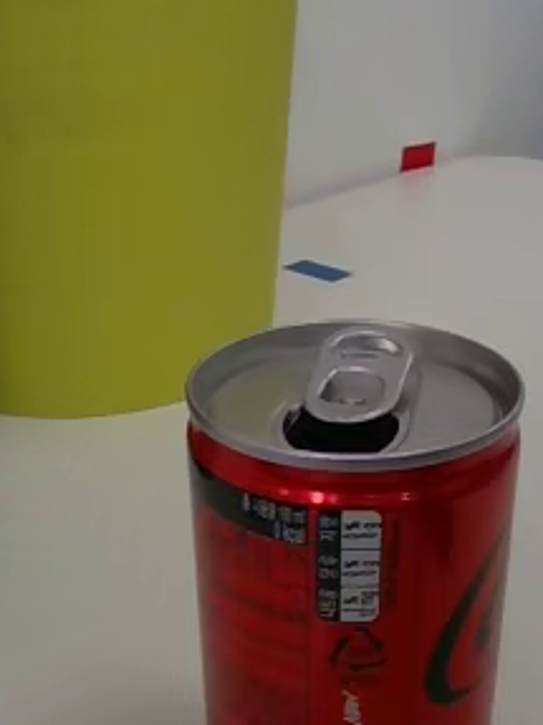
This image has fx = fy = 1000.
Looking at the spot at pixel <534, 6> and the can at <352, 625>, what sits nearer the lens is the can at <352, 625>.
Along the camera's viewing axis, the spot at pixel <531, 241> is 22.9in out.
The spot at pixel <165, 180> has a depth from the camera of 13.8in.
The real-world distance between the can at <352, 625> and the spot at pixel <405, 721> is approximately 0.8in.
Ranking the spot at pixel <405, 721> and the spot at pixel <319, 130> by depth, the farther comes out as the spot at pixel <319, 130>.
